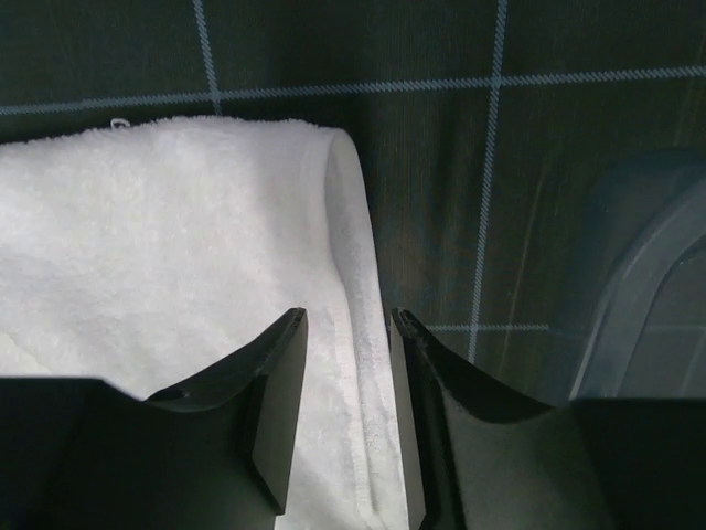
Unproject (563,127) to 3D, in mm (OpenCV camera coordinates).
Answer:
(78, -51, 161)

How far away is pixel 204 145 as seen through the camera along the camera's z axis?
15.8cm

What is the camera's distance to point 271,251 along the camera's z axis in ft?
0.57

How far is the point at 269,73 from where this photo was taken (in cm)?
15.9

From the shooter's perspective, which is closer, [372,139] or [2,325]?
[372,139]

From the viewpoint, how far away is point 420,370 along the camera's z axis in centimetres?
9.3

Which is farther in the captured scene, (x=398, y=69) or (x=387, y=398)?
(x=387, y=398)

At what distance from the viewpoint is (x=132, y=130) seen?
0.16 meters

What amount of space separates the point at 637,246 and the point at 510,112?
80mm

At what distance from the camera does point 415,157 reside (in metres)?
0.17

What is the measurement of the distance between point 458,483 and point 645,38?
0.16 meters

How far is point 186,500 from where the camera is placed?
5.5 centimetres

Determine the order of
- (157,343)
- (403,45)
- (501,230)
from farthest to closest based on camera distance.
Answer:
(157,343) > (501,230) > (403,45)

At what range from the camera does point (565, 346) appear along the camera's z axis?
0.21 metres

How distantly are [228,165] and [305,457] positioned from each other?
0.16m

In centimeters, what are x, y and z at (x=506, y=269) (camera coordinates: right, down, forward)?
(6.7, 0.2, 19.0)

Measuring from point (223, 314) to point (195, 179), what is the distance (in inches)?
2.51

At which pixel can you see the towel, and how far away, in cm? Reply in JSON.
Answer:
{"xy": [166, 243], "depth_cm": 18.3}
